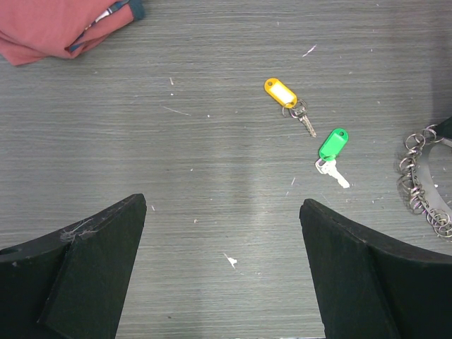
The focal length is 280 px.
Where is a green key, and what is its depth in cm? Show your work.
Position in the image: (332, 147)
Opposite edges: (323, 160), (344, 130)
Apparent size = √((344 - 323)² + (160 - 130)²) = 37 px
True size ≈ 4.9 cm
Depth = focal length · true size / apparent size = 280 · 4.9 / 37 = 37.1 cm
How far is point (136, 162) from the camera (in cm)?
35.5
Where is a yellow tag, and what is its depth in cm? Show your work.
Position in the image: (275, 87)
Opposite edges: (267, 80), (294, 105)
Apparent size = √((294 - 267)² + (105 - 80)²) = 37 px
True size ≈ 4.7 cm
Depth = focal length · true size / apparent size = 280 · 4.7 / 37 = 35.6 cm
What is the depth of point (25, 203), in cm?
35.1
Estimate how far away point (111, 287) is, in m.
0.107
